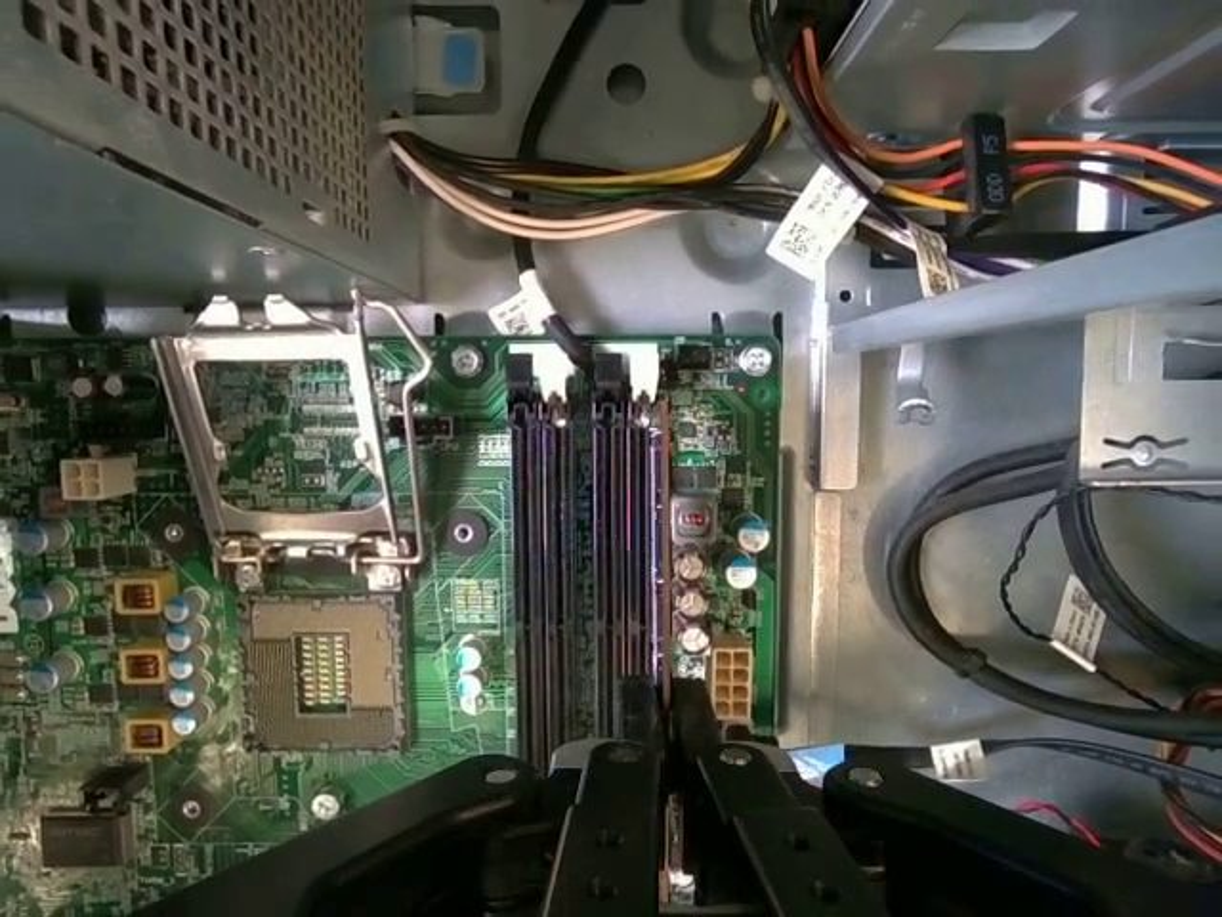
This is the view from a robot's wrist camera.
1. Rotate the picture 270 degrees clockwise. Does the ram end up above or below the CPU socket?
Above.
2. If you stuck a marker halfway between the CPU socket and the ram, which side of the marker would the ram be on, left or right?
Right.
